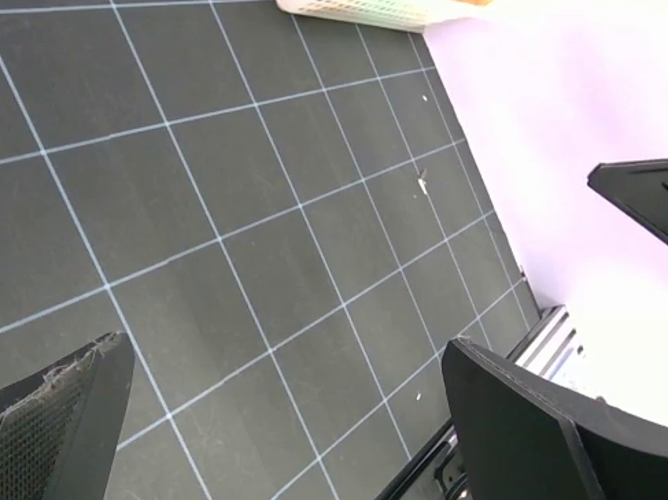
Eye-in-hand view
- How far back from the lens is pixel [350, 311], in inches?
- roughly 21.7 inches
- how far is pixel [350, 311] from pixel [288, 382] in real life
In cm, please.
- roughly 10.8 centimeters
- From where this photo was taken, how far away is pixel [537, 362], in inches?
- roughly 30.2 inches
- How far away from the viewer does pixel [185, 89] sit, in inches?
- roughly 18.9 inches
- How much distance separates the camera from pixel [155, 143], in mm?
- roughly 446 millimeters
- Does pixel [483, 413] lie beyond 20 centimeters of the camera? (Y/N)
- N
